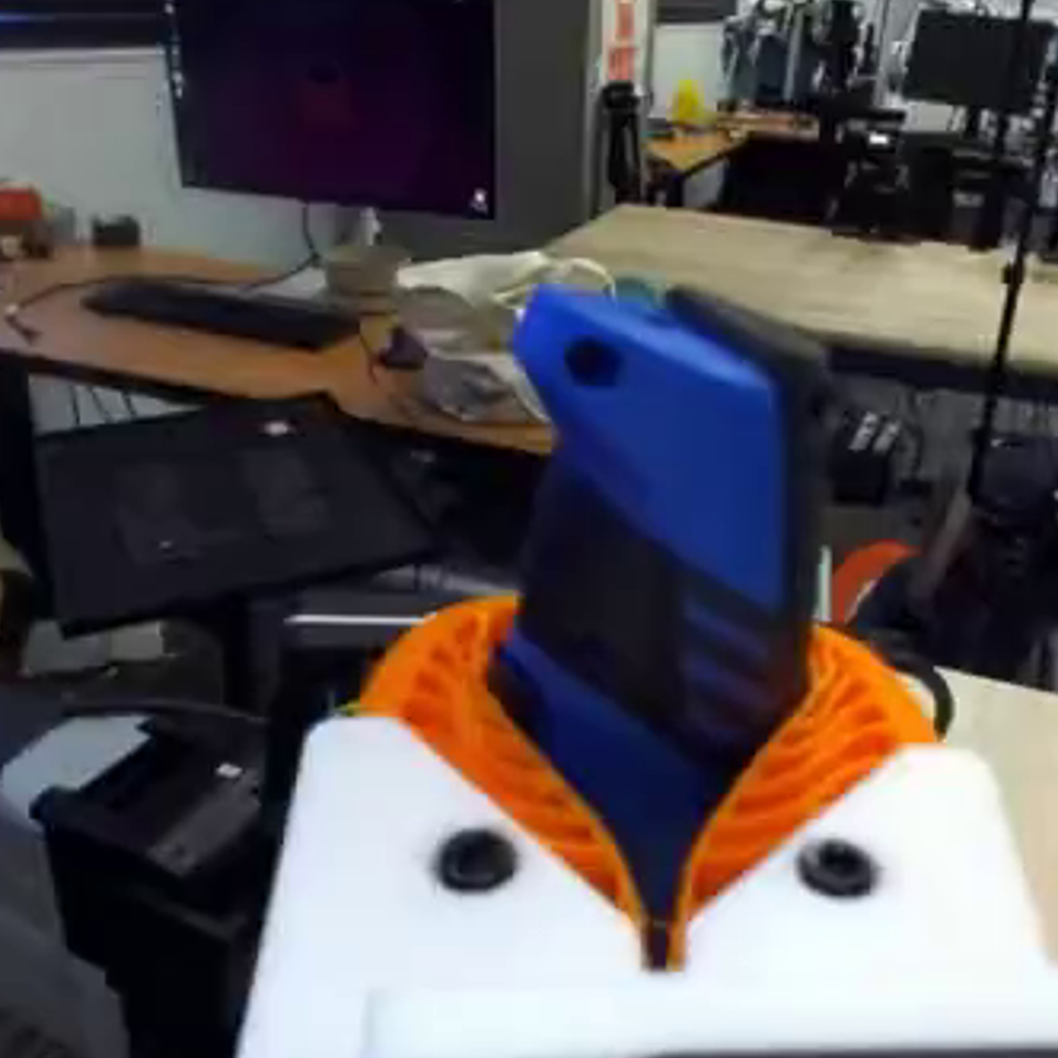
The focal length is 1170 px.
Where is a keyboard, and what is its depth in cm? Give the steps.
Location: (285, 323)
Endpoints: (95, 293), (356, 332)
Size in the image = √((356 − 95)² + (332 − 293)²) = 264 px
True size ≈ 38.7 cm
Depth = focal length × true size / size in the image = 1170 × 38.7 / 264 = 171.5 cm
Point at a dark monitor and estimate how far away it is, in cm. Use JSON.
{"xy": [329, 68], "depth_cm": 170.5}
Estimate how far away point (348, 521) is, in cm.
91.7
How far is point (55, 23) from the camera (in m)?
1.987
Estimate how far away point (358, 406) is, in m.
1.394
